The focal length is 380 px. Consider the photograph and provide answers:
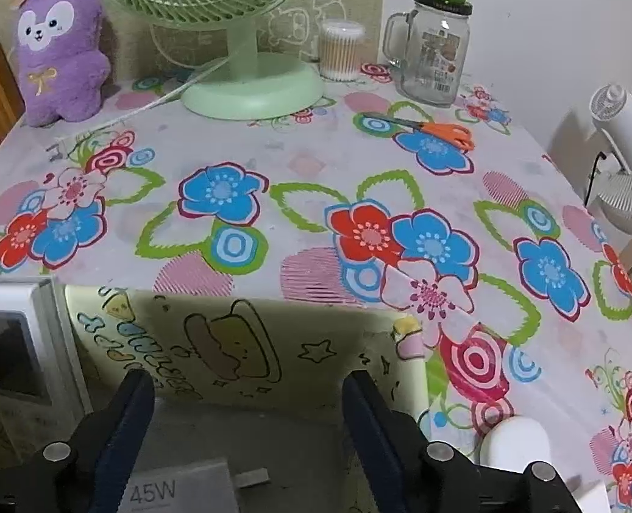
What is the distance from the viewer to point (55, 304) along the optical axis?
0.366 feet

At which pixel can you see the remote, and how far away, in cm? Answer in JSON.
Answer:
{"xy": [19, 353], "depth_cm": 10.1}

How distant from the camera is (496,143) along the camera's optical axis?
1.297 feet

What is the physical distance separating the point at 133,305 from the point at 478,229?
27.0cm

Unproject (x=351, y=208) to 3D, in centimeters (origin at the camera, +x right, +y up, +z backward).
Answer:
(2.9, 3.8, -29.7)

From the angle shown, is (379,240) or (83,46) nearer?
(379,240)

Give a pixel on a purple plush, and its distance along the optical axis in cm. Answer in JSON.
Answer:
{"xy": [55, 48], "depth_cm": 31.5}

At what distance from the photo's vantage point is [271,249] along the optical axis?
263mm

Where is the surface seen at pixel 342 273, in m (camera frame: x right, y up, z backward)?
(0.018, -0.011, -0.254)

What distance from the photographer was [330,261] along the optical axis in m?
0.260

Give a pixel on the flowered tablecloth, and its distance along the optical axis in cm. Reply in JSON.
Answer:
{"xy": [250, 206], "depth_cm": 29.0}

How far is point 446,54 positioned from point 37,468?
48.8cm

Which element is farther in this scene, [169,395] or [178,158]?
[178,158]

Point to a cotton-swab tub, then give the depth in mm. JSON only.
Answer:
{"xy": [340, 51], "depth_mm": 429}

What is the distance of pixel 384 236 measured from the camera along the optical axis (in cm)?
28.1

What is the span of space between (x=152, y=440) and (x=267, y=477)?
0.213 feet

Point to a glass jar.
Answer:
(430, 48)

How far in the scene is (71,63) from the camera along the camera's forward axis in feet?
1.099

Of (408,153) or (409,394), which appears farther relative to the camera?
(408,153)

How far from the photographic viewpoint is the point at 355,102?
41.9 cm

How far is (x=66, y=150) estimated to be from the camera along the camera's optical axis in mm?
342

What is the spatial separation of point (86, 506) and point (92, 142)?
401 mm
